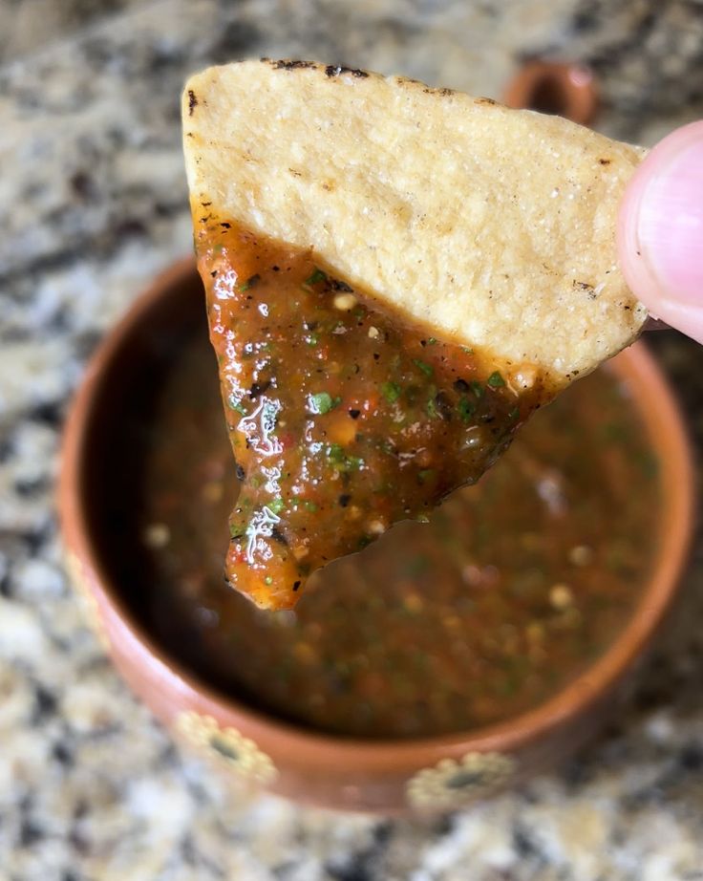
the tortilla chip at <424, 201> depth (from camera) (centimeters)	20.7
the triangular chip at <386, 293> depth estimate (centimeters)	20.7
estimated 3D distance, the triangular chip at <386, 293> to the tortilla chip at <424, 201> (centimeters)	1.3
